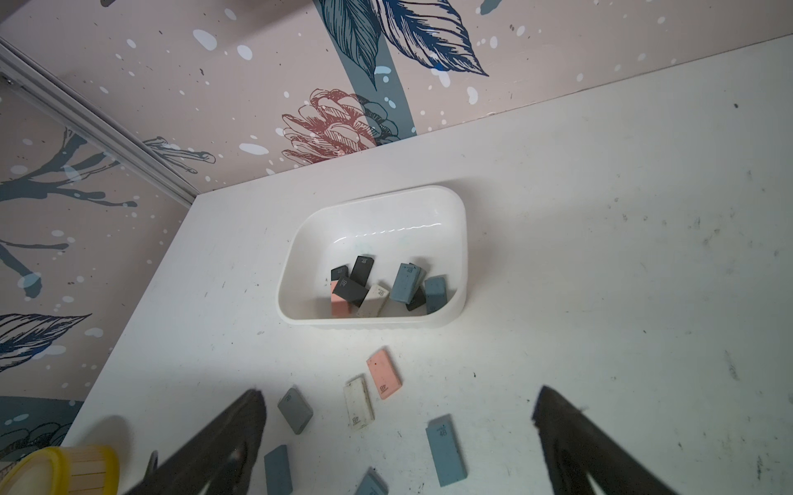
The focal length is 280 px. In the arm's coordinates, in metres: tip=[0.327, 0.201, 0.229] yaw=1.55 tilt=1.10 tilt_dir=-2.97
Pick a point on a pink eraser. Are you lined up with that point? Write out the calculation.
Pink eraser: pixel (384, 373)
Where the gripper would land if lowered vertically: (478, 434)
Gap right in the image ≈ -0.095 m
Gap up in the image ≈ 0.054 m
Image right, in the arm's axes = (cos(yaw), sin(yaw)) = (cos(1.55), sin(1.55)) = (0.021, 1.000)
Image up, in the arm's axes = (-sin(yaw), cos(yaw)) = (-1.000, 0.021)
Move = gap right · image right + gap up · image up = -0.095 · (0.021, 1.000) + 0.054 · (-1.000, 0.021) = (-0.056, -0.094) m
New position = tip + move = (0.327, 0.201) + (-0.056, -0.094) = (0.271, 0.107) m
Length of the move = √((-0.056)² + (-0.094)²) = 0.109 m
Lined up (within 0.02 m)? 0.109 ≥ 0.02, so no
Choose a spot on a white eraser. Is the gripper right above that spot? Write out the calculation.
White eraser: pixel (358, 402)
Where the gripper would land if lowered vertically: (478, 434)
Gap right in the image ≈ -0.127 m
Gap up in the image ≈ 0.028 m
Image right, in the arm's axes = (cos(yaw), sin(yaw)) = (cos(1.55), sin(1.55)) = (0.021, 1.000)
Image up, in the arm's axes = (-sin(yaw), cos(yaw)) = (-1.000, 0.021)
Move = gap right · image right + gap up · image up = -0.127 · (0.021, 1.000) + 0.028 · (-1.000, 0.021) = (-0.031, -0.126) m
New position = tip + move = (0.327, 0.201) + (-0.031, -0.126) = (0.296, 0.075) m
Length of the move = √((-0.031)² + (-0.126)²) = 0.130 m
Lined up (within 0.02 m)? 0.130 ≥ 0.02, so no
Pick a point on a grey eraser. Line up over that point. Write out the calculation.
Grey eraser: pixel (294, 409)
Where the gripper would land if lowered vertically: (478, 434)
Gap right in the image ≈ -0.212 m
Gap up in the image ≈ 0.024 m
Image right, in the arm's axes = (cos(yaw), sin(yaw)) = (cos(1.55), sin(1.55)) = (0.021, 1.000)
Image up, in the arm's axes = (-sin(yaw), cos(yaw)) = (-1.000, 0.021)
Move = gap right · image right + gap up · image up = -0.212 · (0.021, 1.000) + 0.024 · (-1.000, 0.021) = (-0.028, -0.211) m
New position = tip + move = (0.327, 0.201) + (-0.028, -0.211) = (0.299, -0.010) m
Length of the move = √((-0.028)² + (-0.211)²) = 0.213 m
Lined up already (within 0.02 m)? 0.213 ≥ 0.02, so no
